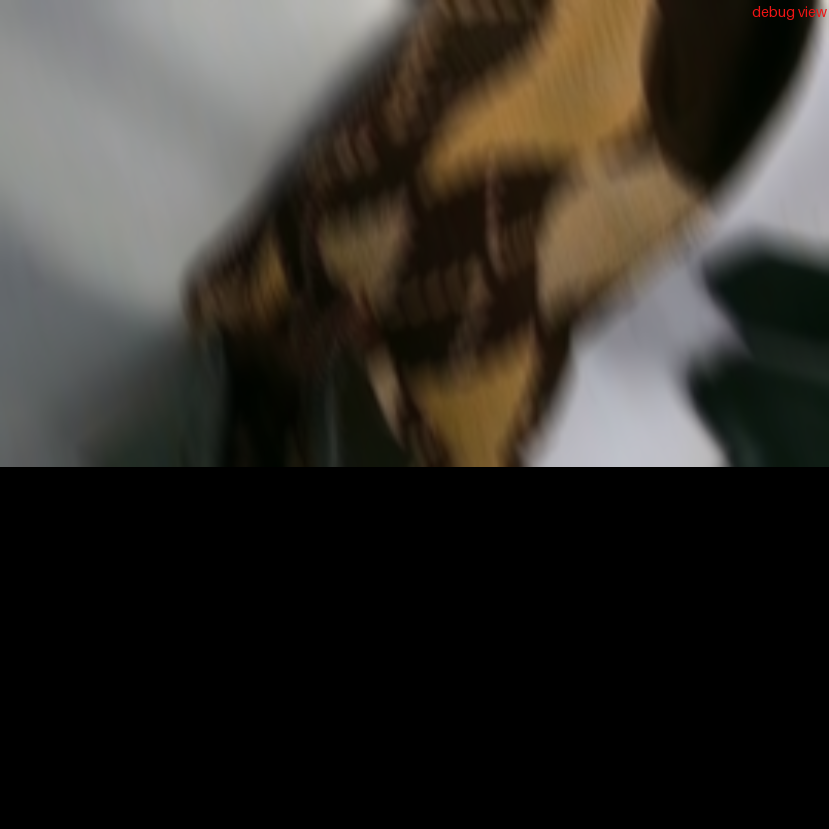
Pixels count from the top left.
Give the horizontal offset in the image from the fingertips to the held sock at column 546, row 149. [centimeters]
4.3cm to the right
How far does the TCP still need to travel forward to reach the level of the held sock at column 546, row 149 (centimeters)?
3.8cm
